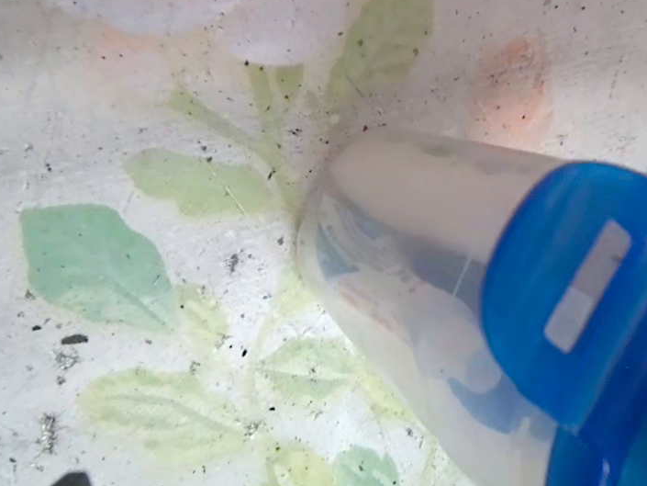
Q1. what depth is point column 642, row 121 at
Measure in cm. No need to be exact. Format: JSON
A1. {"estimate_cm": 27}

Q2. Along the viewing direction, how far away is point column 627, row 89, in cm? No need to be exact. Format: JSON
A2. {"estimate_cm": 26}

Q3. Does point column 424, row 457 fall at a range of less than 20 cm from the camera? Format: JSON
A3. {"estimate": false}

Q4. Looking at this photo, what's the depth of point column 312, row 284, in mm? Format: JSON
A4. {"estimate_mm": 213}

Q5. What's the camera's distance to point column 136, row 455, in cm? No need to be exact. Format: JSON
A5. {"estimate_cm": 22}

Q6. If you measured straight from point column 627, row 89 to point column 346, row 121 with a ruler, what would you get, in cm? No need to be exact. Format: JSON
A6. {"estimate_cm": 14}

